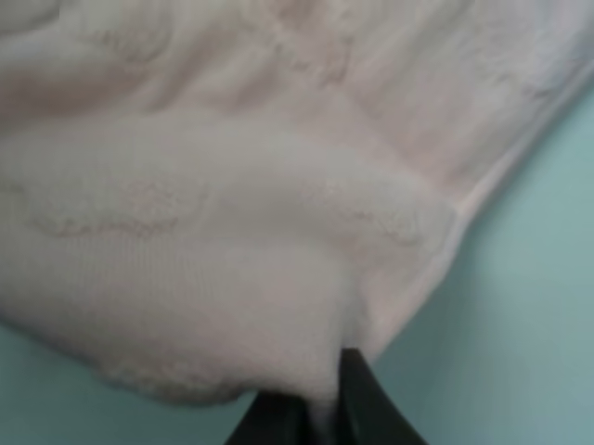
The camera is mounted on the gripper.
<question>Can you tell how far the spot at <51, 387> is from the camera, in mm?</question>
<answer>The spot at <51, 387> sits about 171 millimeters away.</answer>
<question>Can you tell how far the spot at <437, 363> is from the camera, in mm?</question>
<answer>The spot at <437, 363> sits about 193 millimeters away.</answer>
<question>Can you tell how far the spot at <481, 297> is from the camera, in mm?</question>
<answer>The spot at <481, 297> sits about 194 millimeters away.</answer>
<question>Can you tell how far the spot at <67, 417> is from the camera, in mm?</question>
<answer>The spot at <67, 417> sits about 173 millimeters away.</answer>
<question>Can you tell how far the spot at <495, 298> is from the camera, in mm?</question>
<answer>The spot at <495, 298> sits about 195 millimeters away.</answer>
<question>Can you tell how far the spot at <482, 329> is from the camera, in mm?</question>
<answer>The spot at <482, 329> sits about 195 millimeters away.</answer>
